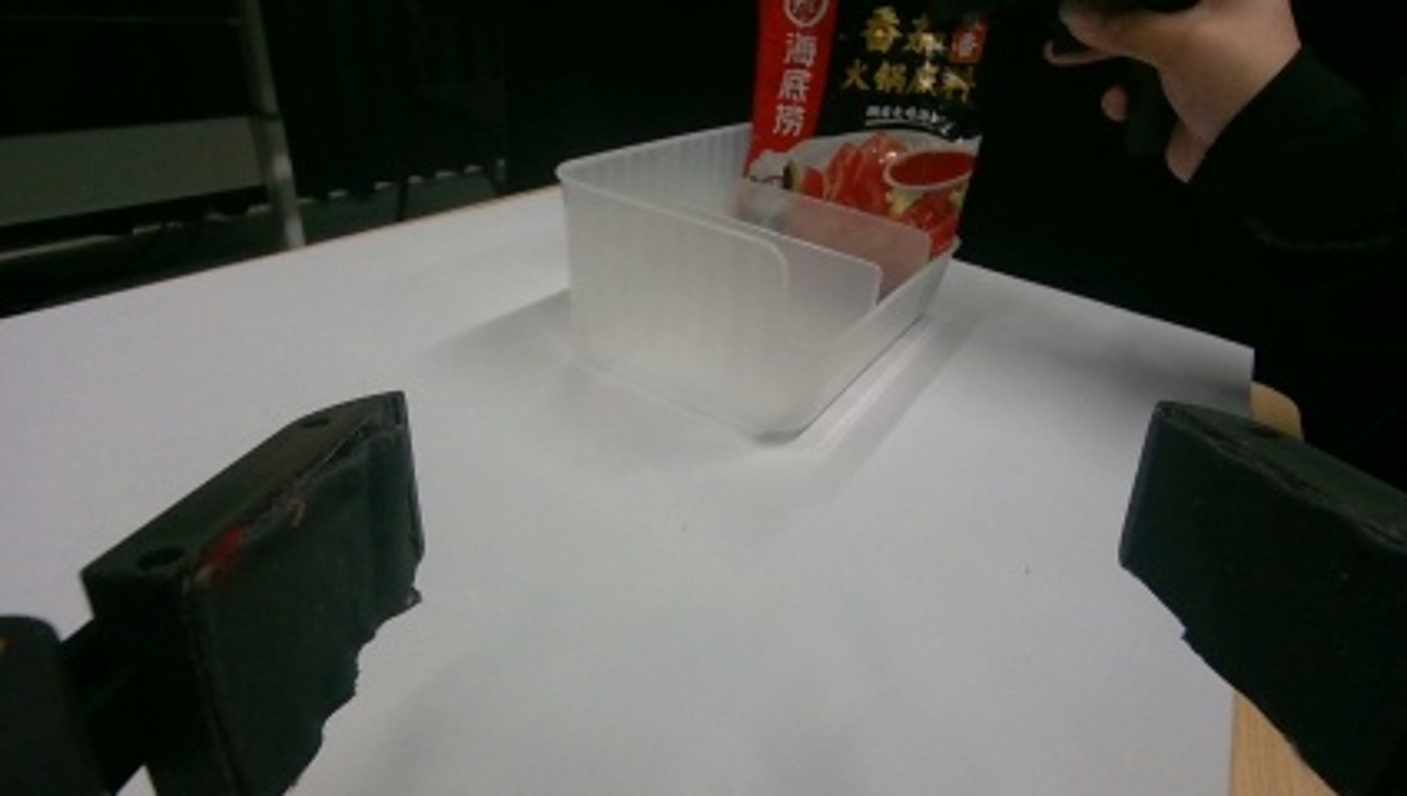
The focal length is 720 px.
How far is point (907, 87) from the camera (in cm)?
41.2
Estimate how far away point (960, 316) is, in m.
0.47
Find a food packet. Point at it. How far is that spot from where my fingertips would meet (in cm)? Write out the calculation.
Where the fingertips would meet: at (765, 446), depth: about 11.4 cm
Food packet: at (867, 137), depth: about 42.6 cm
Ahead = object depth - fingertip depth = 42.6 - 11.4 = 31.2 cm
Right of the fingertips: about 8.8 cm
Down from the fingertips: about -16.3 cm
Straight-line distance = sqrt(ahead^2 + right^2 + down^2) = sqrt(31.2^2 + 8.8^2 + (-16.3)^2) = 36.3 cm
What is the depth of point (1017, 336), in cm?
45.0
